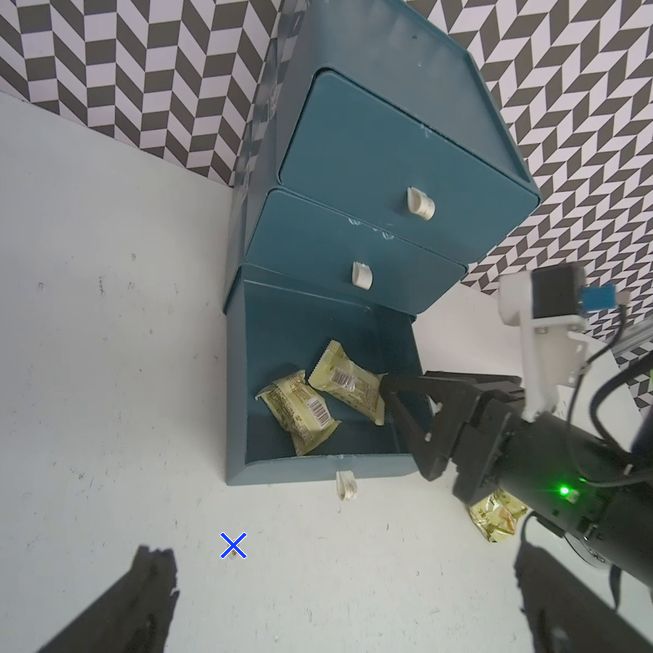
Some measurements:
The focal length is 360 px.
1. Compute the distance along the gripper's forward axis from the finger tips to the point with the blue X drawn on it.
roughly 12.4cm
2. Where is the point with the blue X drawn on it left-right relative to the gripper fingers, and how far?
left 6.9cm
